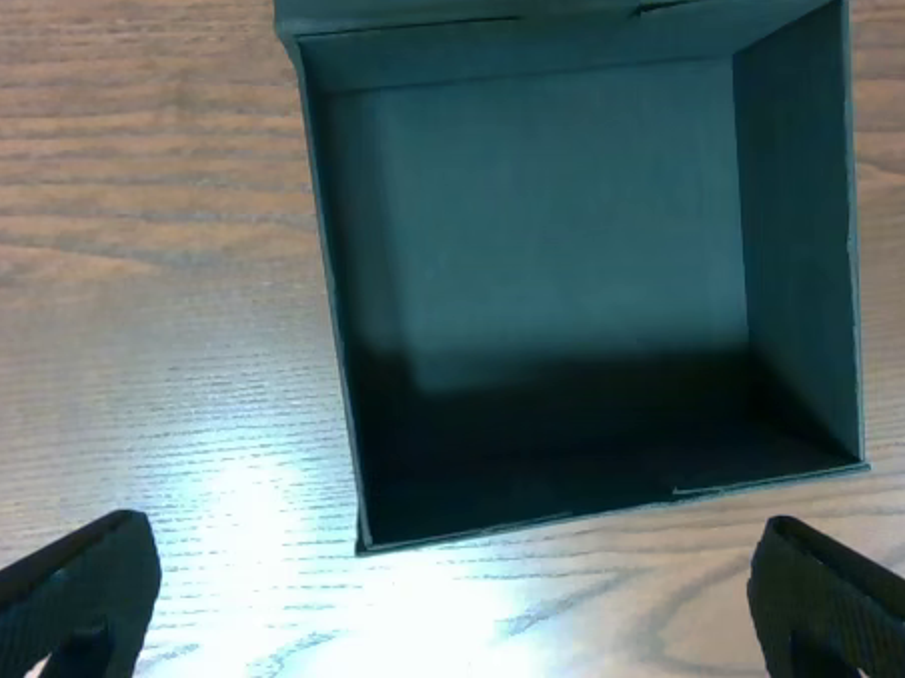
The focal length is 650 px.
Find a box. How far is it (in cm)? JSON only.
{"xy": [579, 139], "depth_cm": 29.9}
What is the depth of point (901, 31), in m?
0.310
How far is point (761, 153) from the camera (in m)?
0.285
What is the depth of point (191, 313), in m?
0.293
